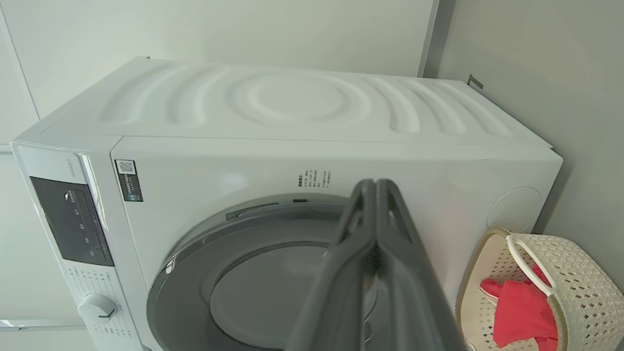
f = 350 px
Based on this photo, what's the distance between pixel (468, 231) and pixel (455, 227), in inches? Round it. 1 in
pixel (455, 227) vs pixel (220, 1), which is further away pixel (220, 1)
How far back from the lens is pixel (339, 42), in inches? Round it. 40 in
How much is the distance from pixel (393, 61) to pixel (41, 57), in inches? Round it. 37 in
